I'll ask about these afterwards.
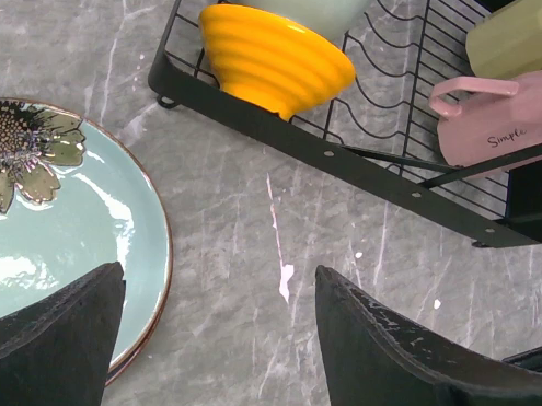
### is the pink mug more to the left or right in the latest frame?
right

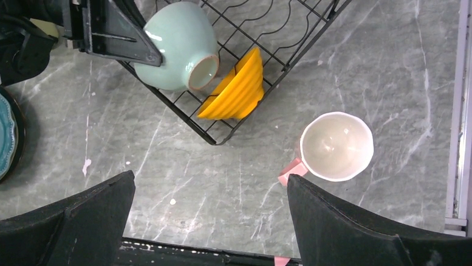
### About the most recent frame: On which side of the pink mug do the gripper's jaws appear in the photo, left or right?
left

